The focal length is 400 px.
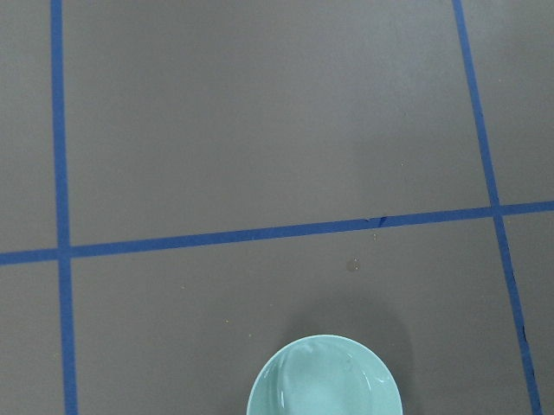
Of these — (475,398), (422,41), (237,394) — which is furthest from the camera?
(422,41)

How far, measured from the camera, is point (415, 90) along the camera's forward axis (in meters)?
0.409

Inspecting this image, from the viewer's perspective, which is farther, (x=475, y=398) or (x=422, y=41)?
(x=422, y=41)

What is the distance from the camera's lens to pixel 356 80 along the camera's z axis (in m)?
0.402

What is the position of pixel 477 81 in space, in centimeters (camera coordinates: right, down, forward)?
(21.0, -13.4, 42.0)

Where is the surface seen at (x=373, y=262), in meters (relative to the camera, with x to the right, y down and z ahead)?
(0.090, 0.050, 0.375)

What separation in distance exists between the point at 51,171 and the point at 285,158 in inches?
8.17

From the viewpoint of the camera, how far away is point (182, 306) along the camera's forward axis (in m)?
0.347

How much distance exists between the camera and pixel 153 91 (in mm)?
374

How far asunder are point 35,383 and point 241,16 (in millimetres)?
376

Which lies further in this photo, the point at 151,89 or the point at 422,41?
the point at 422,41

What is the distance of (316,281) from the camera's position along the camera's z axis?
14.39 inches

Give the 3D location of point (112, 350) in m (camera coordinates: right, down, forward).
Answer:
(-0.137, 0.118, 0.335)

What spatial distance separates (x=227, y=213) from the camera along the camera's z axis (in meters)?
0.365

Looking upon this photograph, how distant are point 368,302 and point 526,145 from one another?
236mm

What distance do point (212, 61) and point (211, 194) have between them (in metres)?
0.129

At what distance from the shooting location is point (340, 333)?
362 millimetres

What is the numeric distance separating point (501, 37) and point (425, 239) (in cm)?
24.1

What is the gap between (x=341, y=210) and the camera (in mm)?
379

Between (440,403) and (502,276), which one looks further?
(502,276)

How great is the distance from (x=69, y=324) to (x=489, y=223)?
39.6cm

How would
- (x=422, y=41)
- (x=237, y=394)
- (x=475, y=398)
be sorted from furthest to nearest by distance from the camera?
(x=422, y=41) → (x=475, y=398) → (x=237, y=394)

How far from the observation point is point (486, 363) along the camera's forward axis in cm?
37.3
